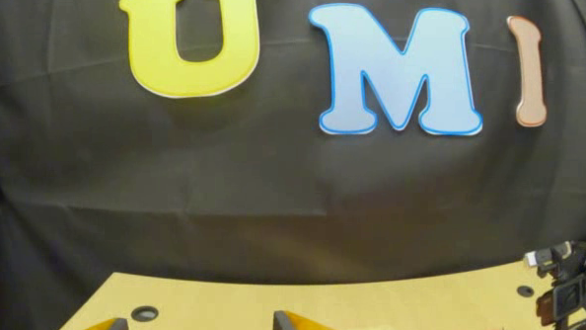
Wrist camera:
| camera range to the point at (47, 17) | 540 mm |
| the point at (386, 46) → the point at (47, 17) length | 813 mm |
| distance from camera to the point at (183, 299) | 588 mm |
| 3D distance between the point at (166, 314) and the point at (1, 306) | 576 mm |
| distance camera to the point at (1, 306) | 520 mm |
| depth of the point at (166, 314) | 529 mm |
